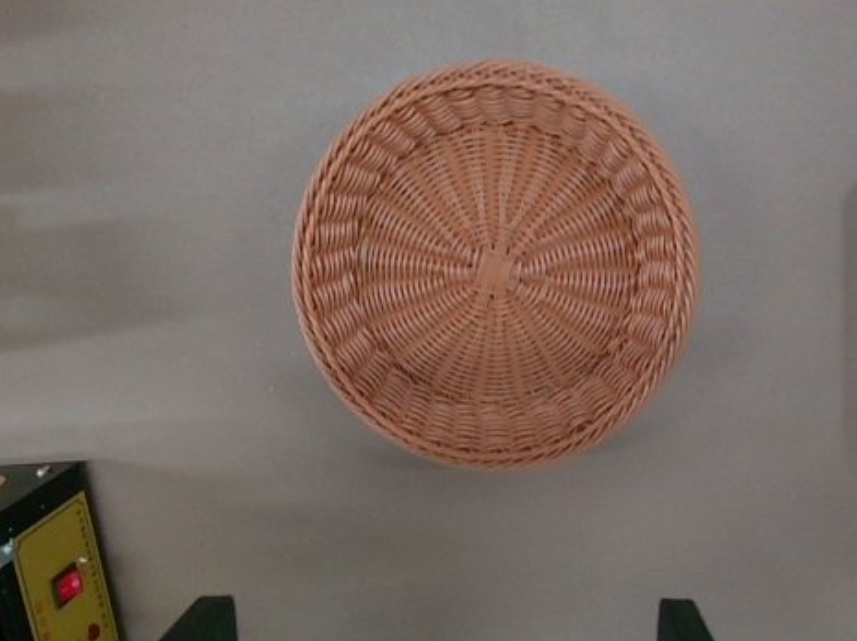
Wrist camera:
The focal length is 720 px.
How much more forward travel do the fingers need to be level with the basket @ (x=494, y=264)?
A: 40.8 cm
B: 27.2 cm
A: 40.8 cm

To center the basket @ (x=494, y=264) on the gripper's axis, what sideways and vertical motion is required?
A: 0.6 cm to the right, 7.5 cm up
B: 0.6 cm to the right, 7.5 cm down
A: 0.6 cm to the right, 7.5 cm up

